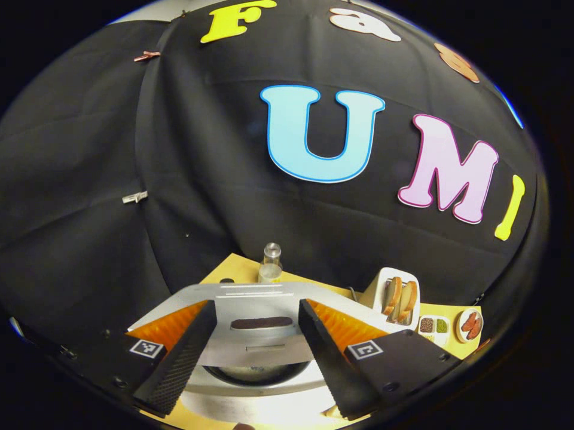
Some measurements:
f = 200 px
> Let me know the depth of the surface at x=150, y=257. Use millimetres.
685
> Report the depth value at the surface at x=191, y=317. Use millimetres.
106
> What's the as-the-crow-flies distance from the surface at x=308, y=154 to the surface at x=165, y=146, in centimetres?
49.3
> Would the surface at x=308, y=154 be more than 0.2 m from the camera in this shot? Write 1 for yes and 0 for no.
1
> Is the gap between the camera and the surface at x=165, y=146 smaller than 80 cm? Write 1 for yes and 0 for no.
1
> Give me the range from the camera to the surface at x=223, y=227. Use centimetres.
64.3
